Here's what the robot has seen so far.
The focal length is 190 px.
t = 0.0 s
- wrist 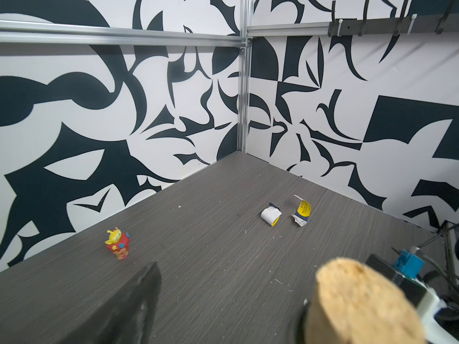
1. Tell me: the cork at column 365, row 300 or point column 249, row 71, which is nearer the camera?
the cork at column 365, row 300
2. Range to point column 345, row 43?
52.1 centimeters
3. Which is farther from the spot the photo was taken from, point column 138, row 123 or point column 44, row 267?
point column 138, row 123
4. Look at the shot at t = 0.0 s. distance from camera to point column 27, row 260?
44.2 centimeters
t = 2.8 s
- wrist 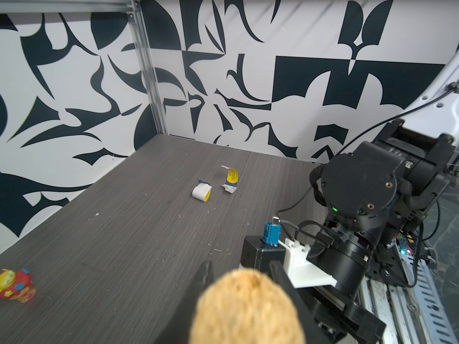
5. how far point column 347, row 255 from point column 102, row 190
62.5 centimeters
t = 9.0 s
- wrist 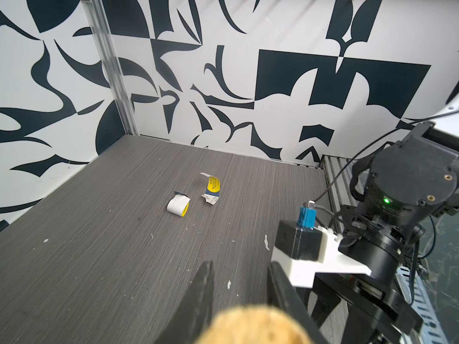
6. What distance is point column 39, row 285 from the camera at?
35.7 centimeters
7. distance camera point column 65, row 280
36.3 centimeters
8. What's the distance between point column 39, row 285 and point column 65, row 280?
3.8 centimeters
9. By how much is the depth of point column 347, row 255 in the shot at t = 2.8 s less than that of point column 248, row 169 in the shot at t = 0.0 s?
57.0 centimeters
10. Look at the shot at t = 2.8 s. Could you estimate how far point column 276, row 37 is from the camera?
53.7 centimeters
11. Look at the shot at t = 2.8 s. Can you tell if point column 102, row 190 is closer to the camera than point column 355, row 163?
no
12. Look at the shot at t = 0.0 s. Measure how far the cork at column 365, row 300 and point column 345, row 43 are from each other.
65.7 centimeters
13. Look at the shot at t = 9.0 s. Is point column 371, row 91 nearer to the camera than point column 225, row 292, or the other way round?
point column 225, row 292
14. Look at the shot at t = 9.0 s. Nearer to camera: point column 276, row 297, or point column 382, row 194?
point column 276, row 297
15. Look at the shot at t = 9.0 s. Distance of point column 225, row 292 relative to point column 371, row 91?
58.6 centimeters
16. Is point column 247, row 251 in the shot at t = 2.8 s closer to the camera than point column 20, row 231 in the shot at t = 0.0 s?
yes
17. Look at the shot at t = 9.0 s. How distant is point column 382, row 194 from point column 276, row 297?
14.0 centimeters
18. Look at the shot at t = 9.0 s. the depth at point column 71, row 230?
43.6 centimeters
